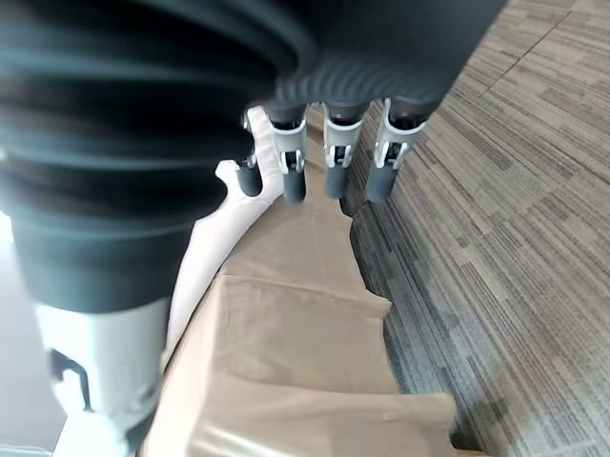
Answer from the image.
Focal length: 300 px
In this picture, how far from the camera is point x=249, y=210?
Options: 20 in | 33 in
20 in
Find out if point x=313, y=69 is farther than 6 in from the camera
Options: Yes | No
No
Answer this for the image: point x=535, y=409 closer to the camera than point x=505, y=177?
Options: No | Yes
Yes
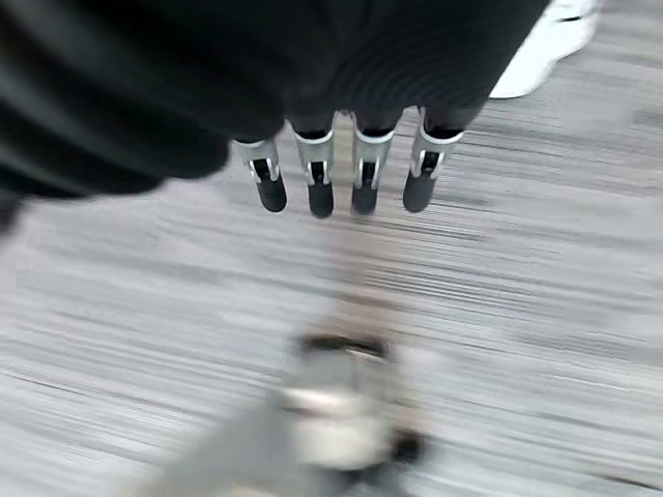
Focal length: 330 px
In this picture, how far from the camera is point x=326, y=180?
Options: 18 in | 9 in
9 in
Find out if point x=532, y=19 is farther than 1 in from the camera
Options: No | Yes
Yes
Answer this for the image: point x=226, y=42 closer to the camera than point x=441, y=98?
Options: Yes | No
Yes
